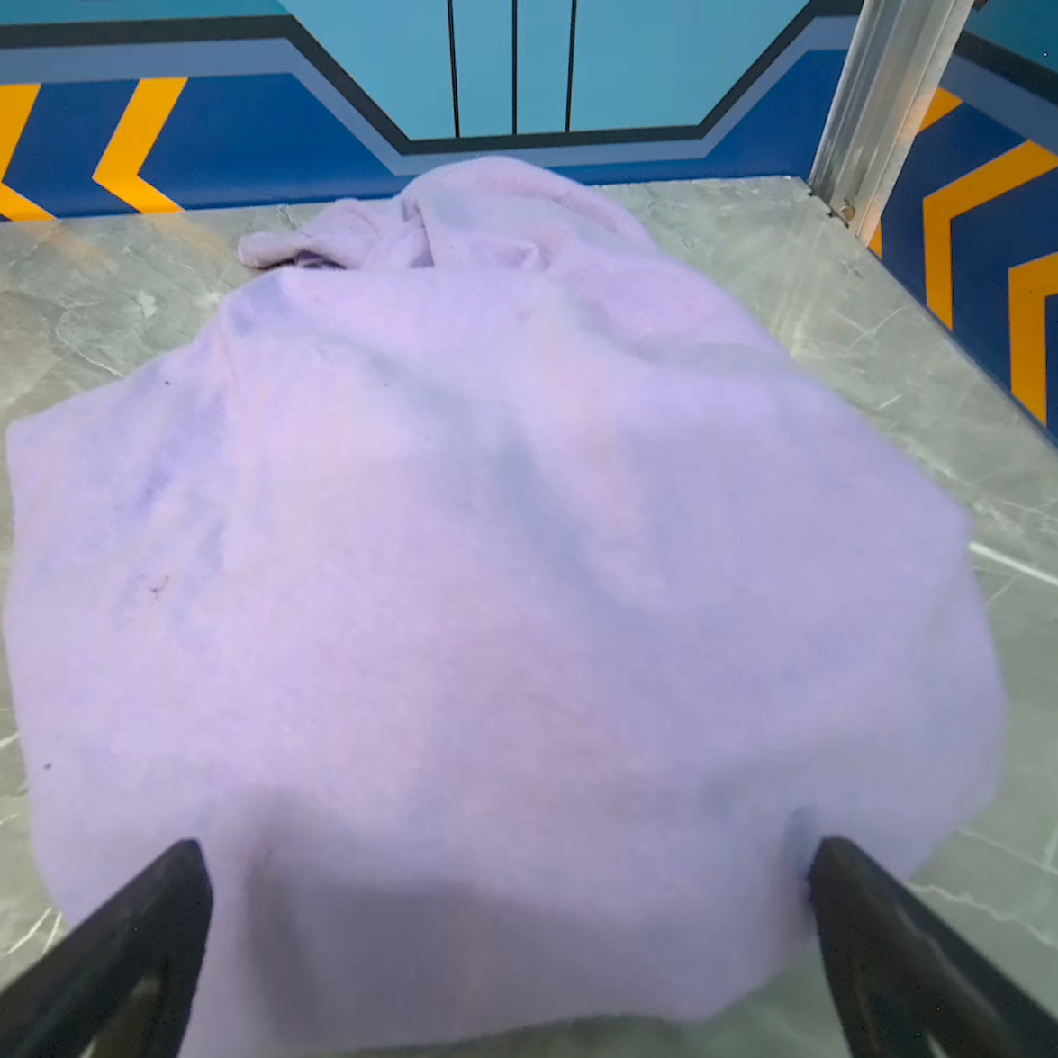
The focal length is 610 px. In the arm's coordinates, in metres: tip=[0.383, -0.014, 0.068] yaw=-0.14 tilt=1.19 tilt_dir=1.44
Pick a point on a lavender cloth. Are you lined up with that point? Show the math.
Lavender cloth: pixel (496, 613)
Where the gripper would land if lowered vertically: (503, 875)
Gap right in the picture ~ -0.001 m
Gap up in the picture ~ 0.037 m
Picture right, in the arm's axes = (cos(yaw), sin(yaw)) = (cos(-0.14), sin(-0.14)) = (0.990, -0.140)
Picture up, in the arm's axes = (-sin(yaw), cos(yaw)) = (0.140, 0.990)
Move = gap right * picture right + gap up * picture up = -0.001 * (0.990, -0.140) + 0.037 * (0.140, 0.990) = (0.004, 0.037) m
Target = tip + move = (0.383, -0.014) + (0.004, 0.037) = (0.387, 0.023) m
Distance to move = sqrt(0.004**2 + 0.037**2) = 0.037 m
Lined up (within 0.02 m)? 0.037 >= 0.02, so no
